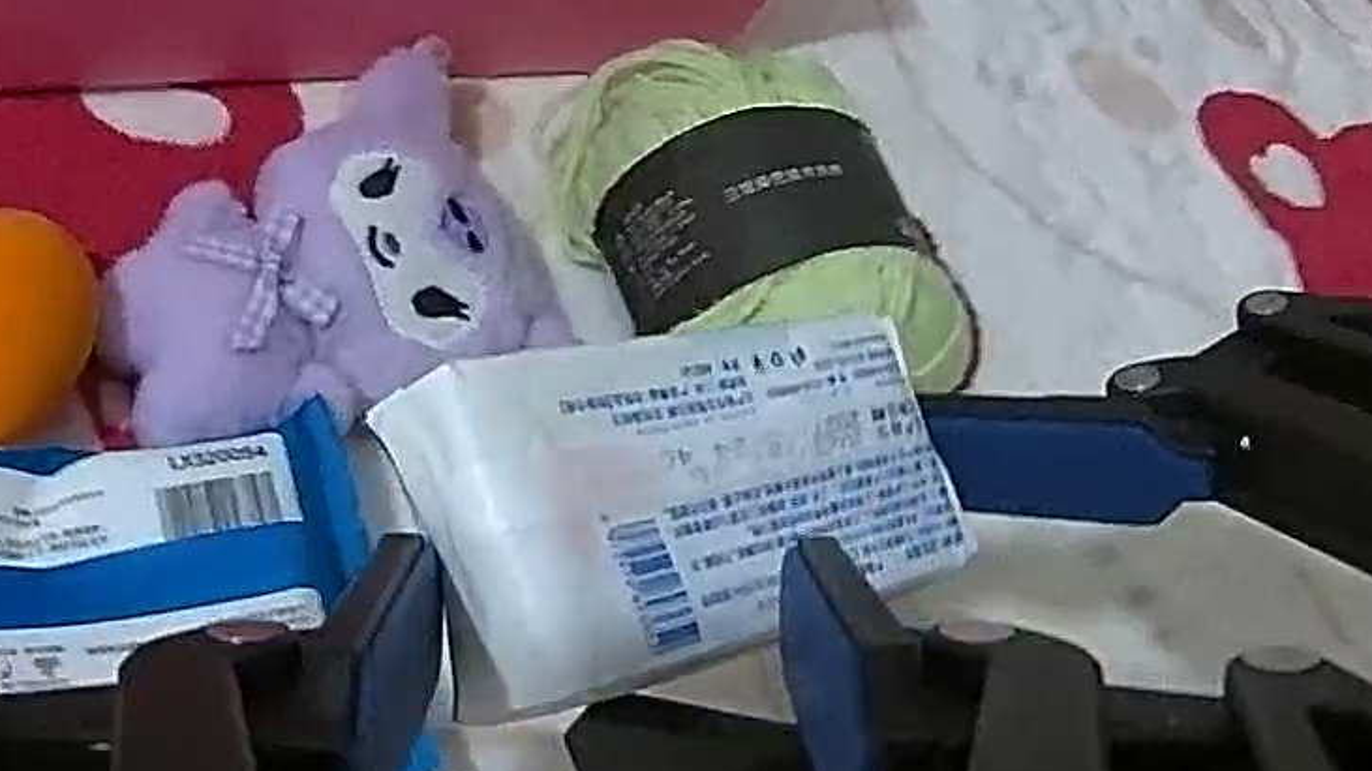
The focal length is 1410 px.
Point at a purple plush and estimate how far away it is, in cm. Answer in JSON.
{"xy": [346, 269], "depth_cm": 30.1}
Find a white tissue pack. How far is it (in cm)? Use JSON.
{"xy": [665, 513], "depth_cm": 15.4}
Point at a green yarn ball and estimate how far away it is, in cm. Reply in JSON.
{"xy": [759, 212], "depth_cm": 31.1}
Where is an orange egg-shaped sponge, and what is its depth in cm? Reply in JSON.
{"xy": [8, 325], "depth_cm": 26.3}
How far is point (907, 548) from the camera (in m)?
0.17
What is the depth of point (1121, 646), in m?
0.35
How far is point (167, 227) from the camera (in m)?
0.30
